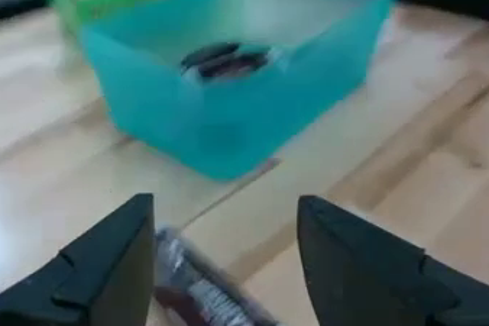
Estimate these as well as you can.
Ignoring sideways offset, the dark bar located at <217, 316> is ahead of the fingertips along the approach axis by 0.049 meters.
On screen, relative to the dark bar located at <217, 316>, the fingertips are higher.
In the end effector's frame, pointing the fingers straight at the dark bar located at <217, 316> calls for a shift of 0.002 meters right and 0.073 meters down.
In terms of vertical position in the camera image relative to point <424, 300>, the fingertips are further up.
